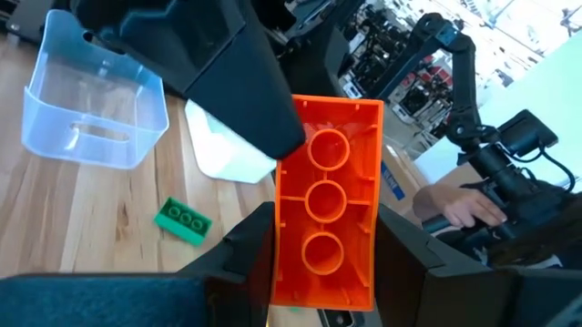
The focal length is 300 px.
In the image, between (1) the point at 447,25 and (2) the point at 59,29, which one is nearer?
(2) the point at 59,29

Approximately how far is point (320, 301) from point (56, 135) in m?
0.348

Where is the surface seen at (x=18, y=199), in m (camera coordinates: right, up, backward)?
(-0.266, -0.035, -0.286)

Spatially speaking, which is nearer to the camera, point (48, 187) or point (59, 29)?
point (48, 187)

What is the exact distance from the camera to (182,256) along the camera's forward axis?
0.353m

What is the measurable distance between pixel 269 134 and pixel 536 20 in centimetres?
406.1

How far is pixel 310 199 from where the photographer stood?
0.325 ft

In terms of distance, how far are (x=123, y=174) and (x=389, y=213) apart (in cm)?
37.5

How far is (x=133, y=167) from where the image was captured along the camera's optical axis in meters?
0.388

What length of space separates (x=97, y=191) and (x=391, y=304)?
363mm

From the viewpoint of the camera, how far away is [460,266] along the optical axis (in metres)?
0.063

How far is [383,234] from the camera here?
0.269ft

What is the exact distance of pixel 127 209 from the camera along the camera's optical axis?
0.349 m

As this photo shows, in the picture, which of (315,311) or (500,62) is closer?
(315,311)

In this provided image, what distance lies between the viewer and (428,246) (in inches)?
2.84

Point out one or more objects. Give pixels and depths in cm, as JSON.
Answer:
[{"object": "bright red-orange brick", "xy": [328, 213], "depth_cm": 9.7}]

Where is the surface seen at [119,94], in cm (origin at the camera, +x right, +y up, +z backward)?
(-26.8, 10.8, -46.0)

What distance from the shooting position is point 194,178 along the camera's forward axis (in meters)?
0.449
